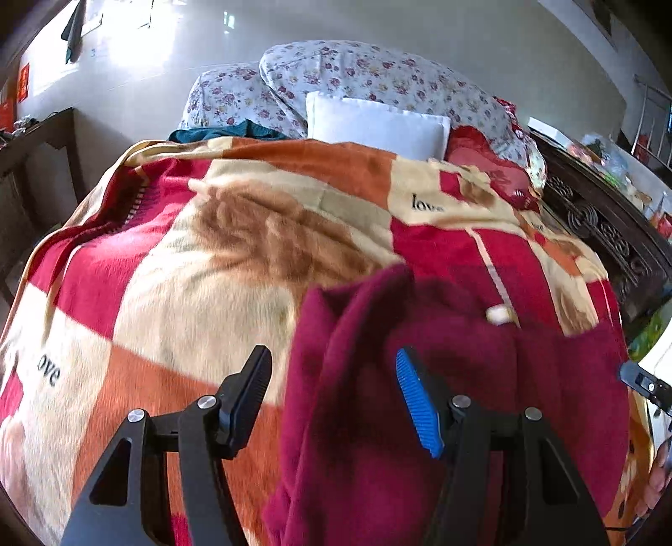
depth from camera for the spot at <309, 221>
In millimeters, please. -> 254 mm, roughly.
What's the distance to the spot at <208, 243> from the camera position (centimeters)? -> About 21.0 cm from the camera.
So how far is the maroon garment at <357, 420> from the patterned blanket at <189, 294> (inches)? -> Around 5.5 in.
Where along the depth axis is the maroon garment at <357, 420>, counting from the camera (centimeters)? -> Approximately 11.4 cm.
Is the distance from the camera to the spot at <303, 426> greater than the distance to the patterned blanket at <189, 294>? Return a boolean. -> False
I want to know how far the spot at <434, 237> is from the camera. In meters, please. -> I'd estimate 0.328 m.
